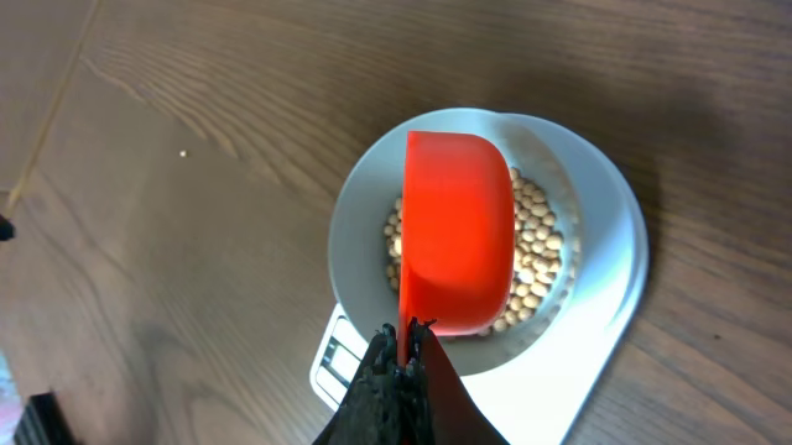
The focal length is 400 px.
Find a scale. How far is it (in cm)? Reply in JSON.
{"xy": [529, 394], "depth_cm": 20.2}
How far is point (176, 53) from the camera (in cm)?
49.6
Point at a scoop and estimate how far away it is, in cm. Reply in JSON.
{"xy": [458, 203], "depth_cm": 11.5}
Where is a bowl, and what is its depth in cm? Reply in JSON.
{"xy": [366, 297], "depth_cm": 21.0}
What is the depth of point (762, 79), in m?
0.19
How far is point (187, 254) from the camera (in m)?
0.41
